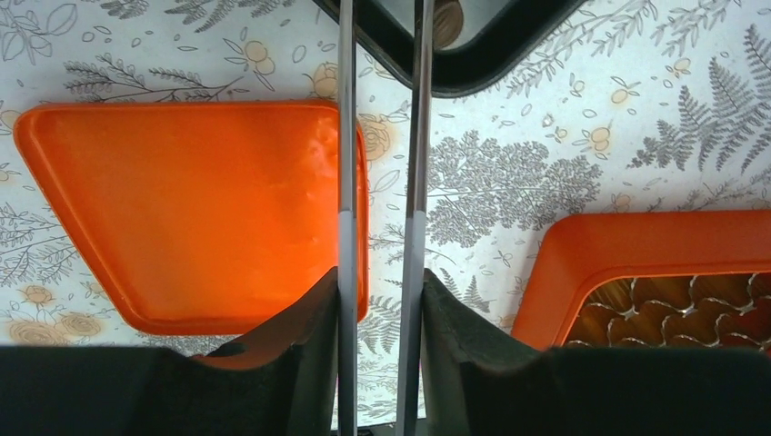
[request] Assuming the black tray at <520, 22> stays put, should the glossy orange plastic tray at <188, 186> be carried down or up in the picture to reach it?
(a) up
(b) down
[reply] (a)
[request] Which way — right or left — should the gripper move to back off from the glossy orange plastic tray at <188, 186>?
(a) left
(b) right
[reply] (b)
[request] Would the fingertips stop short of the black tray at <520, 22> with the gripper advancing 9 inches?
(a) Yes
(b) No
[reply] (b)
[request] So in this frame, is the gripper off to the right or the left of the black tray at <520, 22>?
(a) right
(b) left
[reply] (b)
